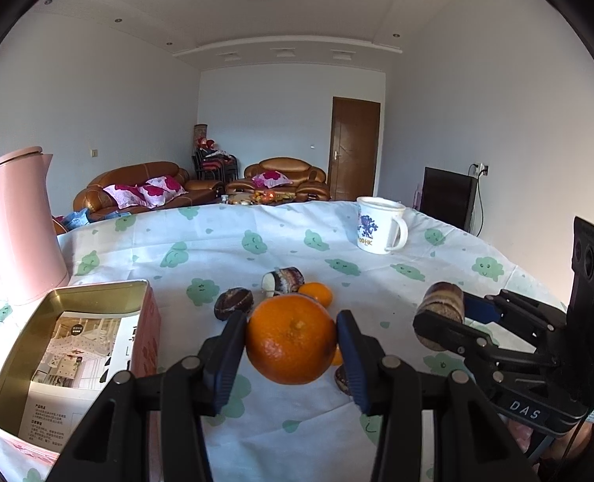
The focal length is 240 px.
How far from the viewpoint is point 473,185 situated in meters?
1.18

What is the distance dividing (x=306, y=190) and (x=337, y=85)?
7.384 feet

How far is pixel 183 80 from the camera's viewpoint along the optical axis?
3.30 metres

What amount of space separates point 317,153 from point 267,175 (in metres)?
1.19

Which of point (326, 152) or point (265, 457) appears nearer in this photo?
point (265, 457)

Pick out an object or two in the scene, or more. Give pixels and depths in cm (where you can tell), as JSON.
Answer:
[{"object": "table", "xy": [376, 281], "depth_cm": 34.6}, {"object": "tin", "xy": [81, 297]}]

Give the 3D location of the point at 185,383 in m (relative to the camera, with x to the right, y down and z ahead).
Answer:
(-0.036, 0.045, 0.061)

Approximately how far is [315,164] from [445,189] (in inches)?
118.12

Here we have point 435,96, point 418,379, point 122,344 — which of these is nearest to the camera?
point 418,379

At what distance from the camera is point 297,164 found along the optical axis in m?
3.90

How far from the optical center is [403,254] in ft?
1.50

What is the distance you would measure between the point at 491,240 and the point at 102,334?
1.76m

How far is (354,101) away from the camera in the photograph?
3.83 m

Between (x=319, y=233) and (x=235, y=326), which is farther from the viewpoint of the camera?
(x=319, y=233)

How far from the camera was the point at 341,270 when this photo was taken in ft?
1.22

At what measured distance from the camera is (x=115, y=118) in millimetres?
2100

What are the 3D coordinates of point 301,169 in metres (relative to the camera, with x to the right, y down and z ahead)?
(0.074, -1.187, 3.860)

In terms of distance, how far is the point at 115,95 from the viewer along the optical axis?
195.8cm
